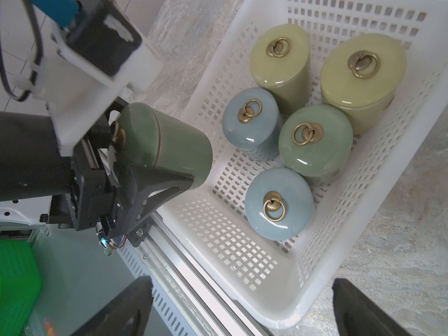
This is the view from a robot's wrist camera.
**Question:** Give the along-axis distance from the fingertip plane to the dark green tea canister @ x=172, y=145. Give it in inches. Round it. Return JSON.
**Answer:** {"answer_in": 5}

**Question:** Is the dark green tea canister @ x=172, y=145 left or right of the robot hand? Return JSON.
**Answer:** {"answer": "left"}

